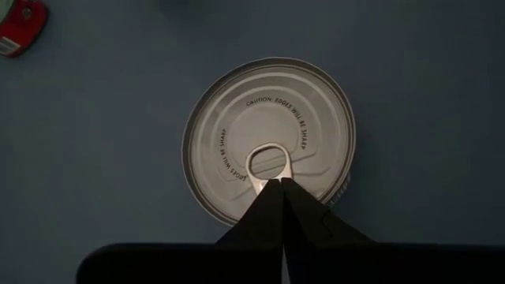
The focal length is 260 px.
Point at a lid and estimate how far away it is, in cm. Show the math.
Location: (276, 102)
Edge pixels: (182, 157), (352, 117)
Apparent size = sqrt((352 - 182)**2 + (157 - 117)**2) = 175 px
Actual size ~ 8.0 cm
Distance = focal length * actual size / apparent size = 260 * 8.0 / 175 = 11.9 cm
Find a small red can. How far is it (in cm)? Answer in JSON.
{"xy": [24, 13], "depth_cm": 28.9}
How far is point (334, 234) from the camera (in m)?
0.060
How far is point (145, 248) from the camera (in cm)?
3.5
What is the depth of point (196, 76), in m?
0.195
